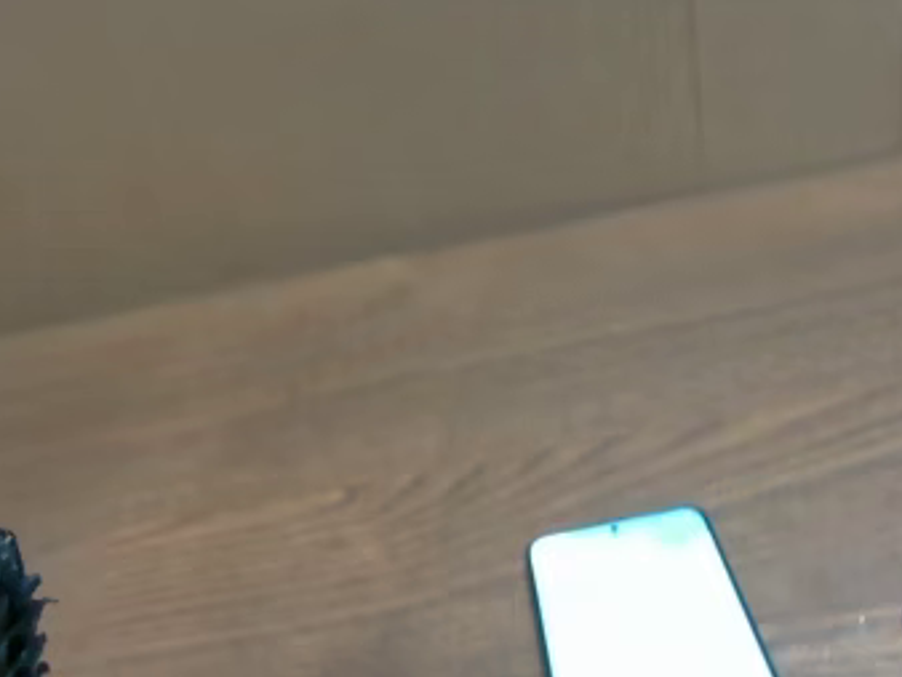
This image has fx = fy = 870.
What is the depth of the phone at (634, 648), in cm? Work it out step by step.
Actual size ≈ 7.6 cm
Edges: (545, 664), (753, 627)
Apparent size = sqrt((753 - 545)^2 + (664 - 627)^2) = 211 px
Distance = focal length * actual size / apparent size = 870 * 7.6 / 211 = 31.3 cm
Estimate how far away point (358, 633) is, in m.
0.353
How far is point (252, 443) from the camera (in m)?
0.484
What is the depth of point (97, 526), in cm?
44.9
